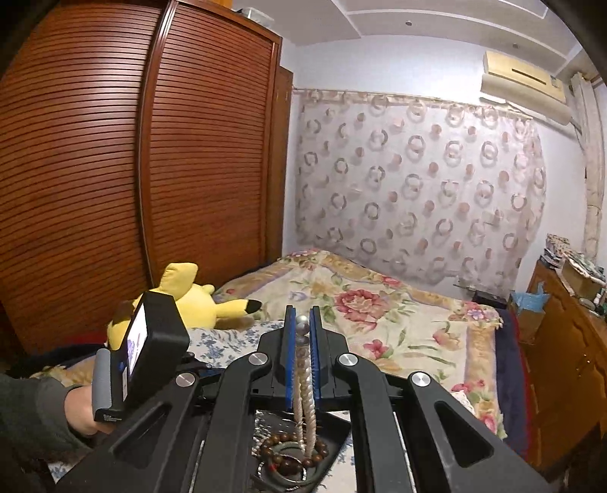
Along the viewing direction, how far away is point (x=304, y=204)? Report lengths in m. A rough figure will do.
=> Point (x=304, y=204) sits about 2.3 m away.
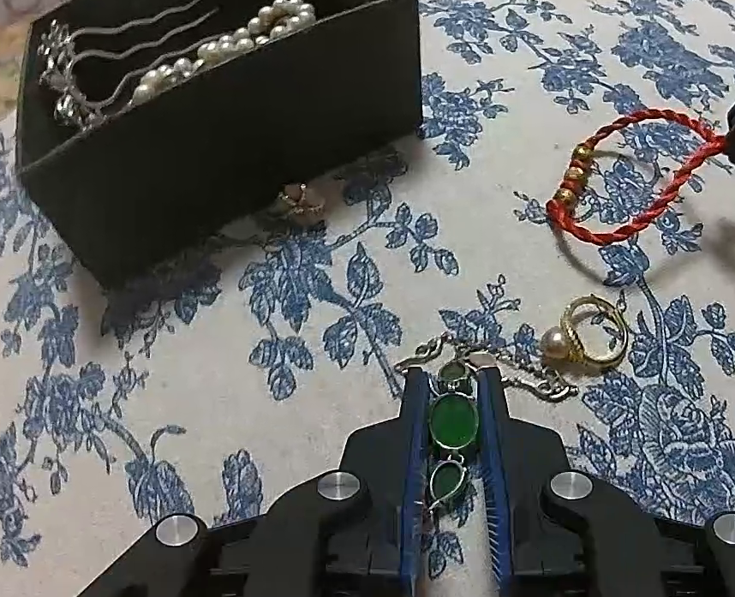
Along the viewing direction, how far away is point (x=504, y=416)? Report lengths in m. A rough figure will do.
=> Point (x=504, y=416) sits about 0.1 m away.
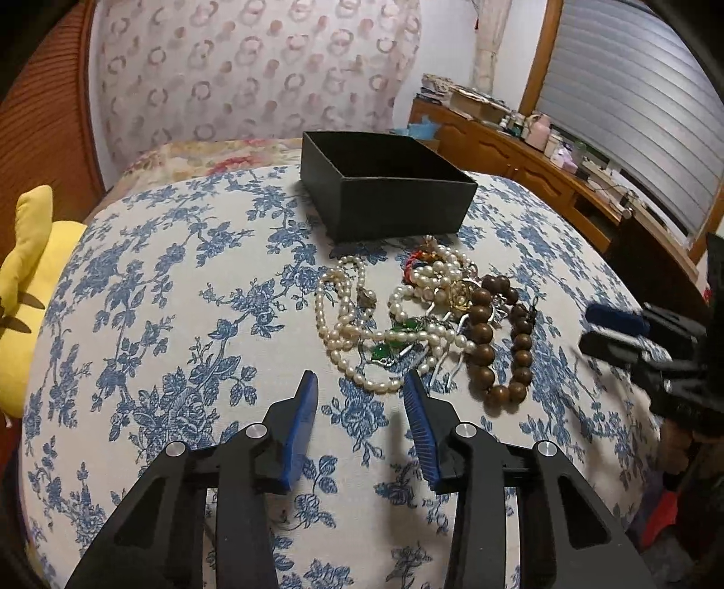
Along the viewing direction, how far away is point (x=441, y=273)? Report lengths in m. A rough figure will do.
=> Point (x=441, y=273) sits about 0.2 m away.
